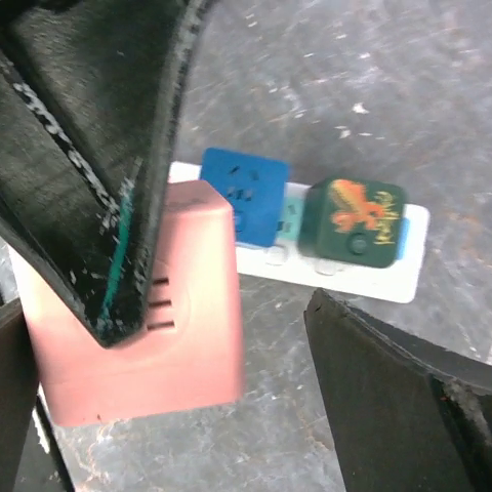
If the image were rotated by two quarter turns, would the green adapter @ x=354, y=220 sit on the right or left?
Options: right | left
left
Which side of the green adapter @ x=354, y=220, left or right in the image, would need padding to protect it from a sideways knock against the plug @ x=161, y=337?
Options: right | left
left
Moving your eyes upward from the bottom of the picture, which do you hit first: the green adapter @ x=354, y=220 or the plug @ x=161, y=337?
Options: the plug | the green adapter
the plug
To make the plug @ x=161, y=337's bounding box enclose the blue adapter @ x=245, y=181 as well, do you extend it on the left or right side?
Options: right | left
right
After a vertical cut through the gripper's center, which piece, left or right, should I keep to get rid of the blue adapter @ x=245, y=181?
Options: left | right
left
